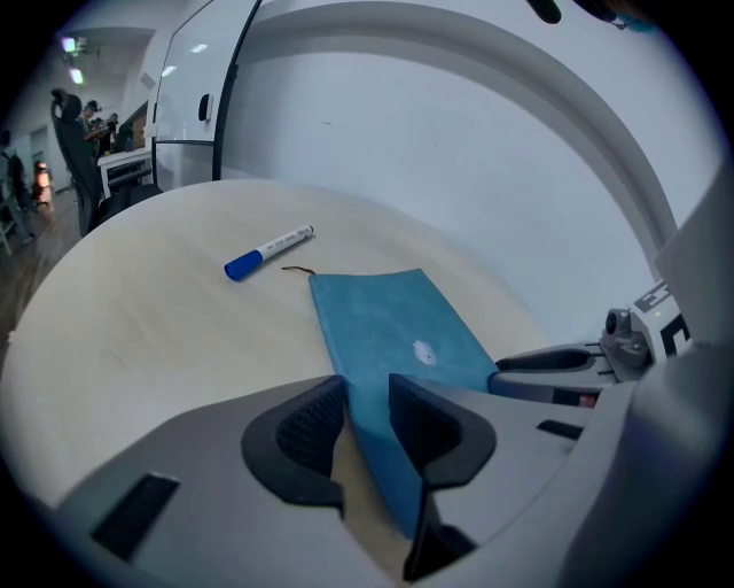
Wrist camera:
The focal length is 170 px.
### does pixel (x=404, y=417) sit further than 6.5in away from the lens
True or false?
false

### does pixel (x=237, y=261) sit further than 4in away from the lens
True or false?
true

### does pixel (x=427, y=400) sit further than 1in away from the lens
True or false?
true

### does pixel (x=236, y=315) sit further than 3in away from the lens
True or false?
true

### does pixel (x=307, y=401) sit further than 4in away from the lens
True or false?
false

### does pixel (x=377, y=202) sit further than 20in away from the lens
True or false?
true

